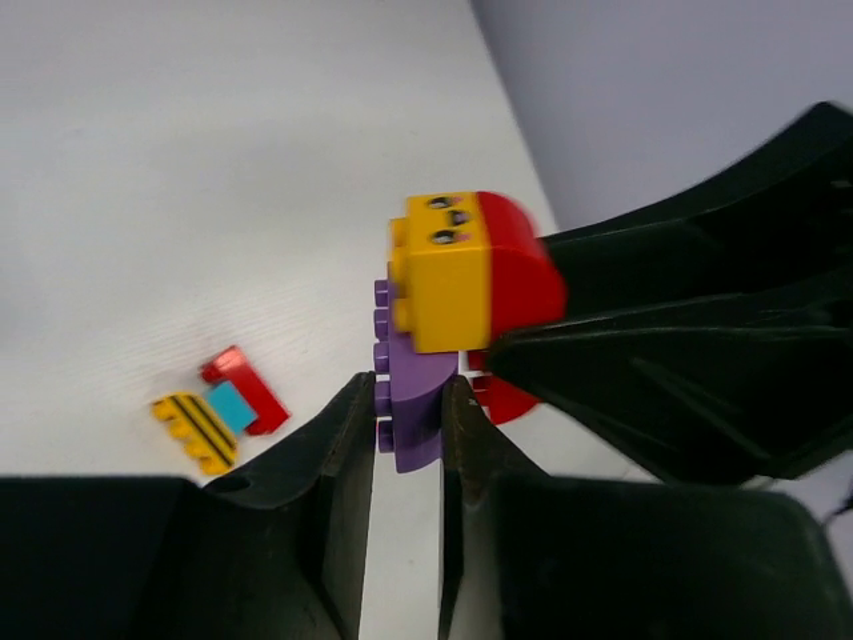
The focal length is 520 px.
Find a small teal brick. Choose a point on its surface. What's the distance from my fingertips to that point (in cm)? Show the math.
Where the fingertips would meet: pixel (401, 387), depth ~ 14.9 cm
Small teal brick: pixel (223, 399), depth ~ 33.4 cm
Forward = object depth - fingertip depth = 33.4 - 14.9 = 18.5 cm
Right of the fingertips ~ -12.2 cm
Down from the fingertips ~ 2.9 cm
Straight-line distance = sqrt(forward**2 + right**2 + down**2) = sqrt(18.5**2 + (-12.2)**2 + 2.9**2) = 22.3 cm
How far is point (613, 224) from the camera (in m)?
0.160
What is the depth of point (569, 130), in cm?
65.1
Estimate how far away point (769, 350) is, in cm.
12.4
